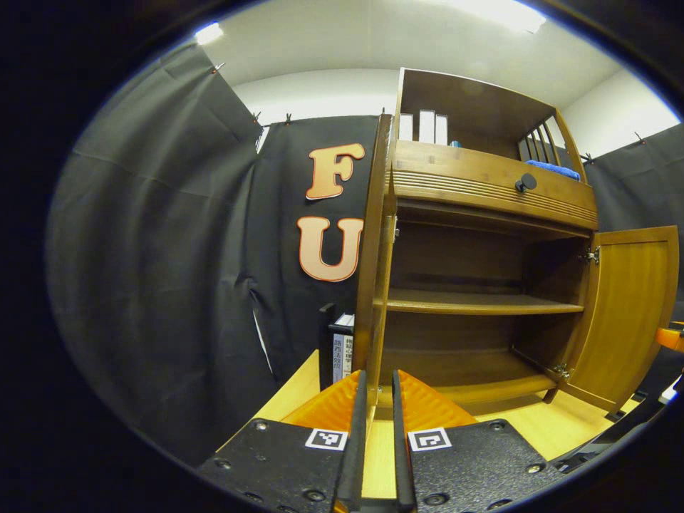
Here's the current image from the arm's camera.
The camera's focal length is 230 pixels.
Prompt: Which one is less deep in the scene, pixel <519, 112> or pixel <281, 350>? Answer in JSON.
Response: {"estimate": "pixel <519, 112>"}

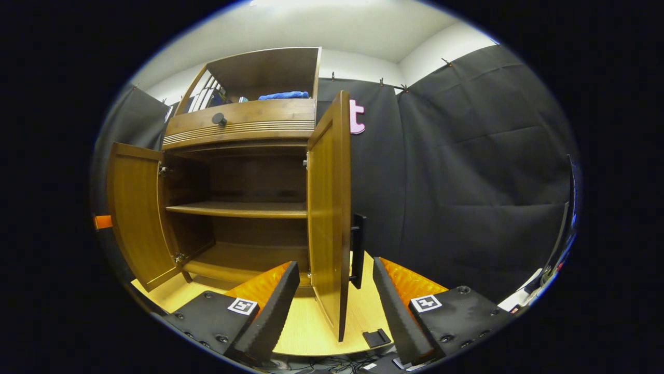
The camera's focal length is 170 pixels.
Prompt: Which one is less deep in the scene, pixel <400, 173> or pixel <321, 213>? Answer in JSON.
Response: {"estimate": "pixel <321, 213>"}

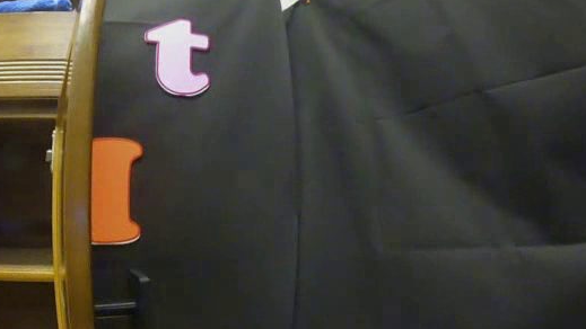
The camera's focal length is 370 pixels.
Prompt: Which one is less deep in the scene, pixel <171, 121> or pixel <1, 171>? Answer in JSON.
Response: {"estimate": "pixel <1, 171>"}

